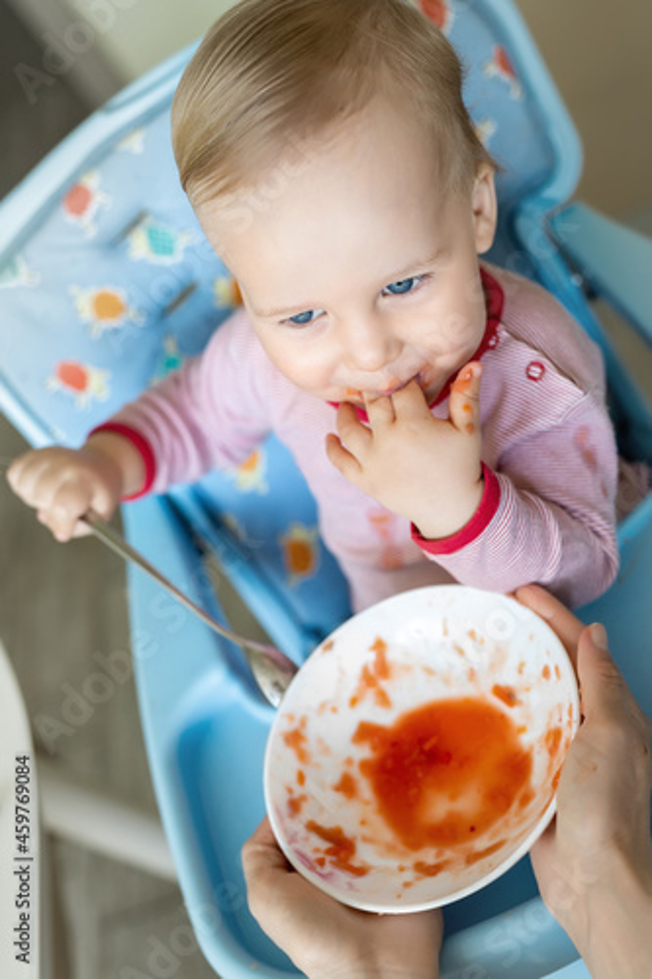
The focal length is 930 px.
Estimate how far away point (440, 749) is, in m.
0.63
